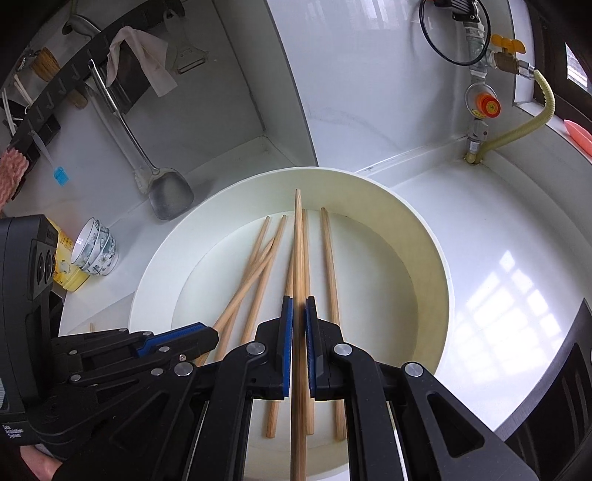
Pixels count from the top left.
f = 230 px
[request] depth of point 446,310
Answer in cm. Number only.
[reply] 11.7
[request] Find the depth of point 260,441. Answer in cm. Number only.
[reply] 13.7
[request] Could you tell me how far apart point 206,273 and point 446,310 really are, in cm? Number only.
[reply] 24.9
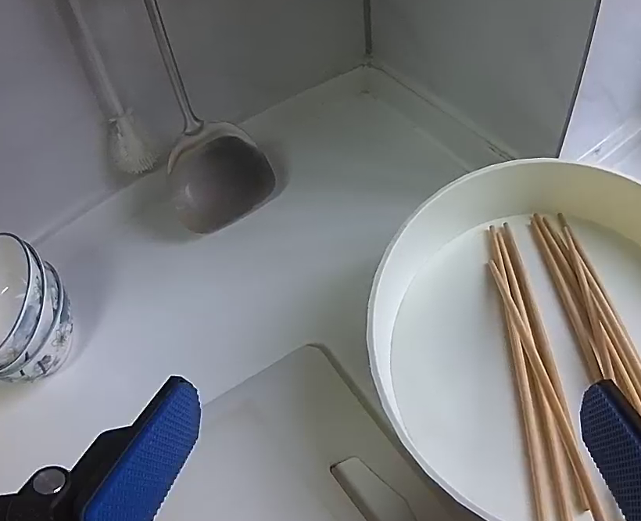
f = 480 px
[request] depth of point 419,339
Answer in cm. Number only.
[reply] 33.7
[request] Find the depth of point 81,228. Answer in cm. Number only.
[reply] 44.9
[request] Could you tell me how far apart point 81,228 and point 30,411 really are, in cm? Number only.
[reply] 18.9
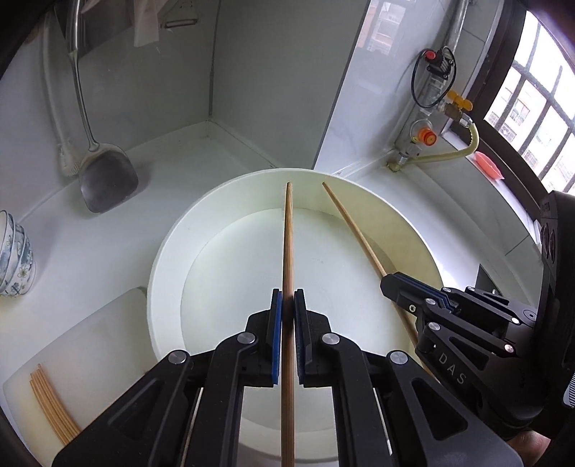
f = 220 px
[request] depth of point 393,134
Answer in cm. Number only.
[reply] 40.0
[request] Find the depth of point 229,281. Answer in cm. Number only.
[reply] 21.6
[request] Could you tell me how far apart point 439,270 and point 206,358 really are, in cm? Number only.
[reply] 24.3
